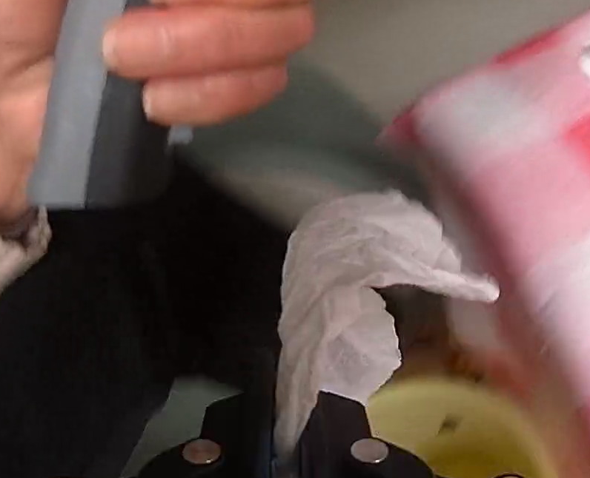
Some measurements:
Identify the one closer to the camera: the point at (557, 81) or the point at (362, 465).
point at (362, 465)

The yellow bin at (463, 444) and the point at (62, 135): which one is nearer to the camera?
point at (62, 135)

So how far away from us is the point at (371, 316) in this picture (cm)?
11.9

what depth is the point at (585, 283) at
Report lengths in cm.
12.8

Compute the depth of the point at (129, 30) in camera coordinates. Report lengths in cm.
7.9

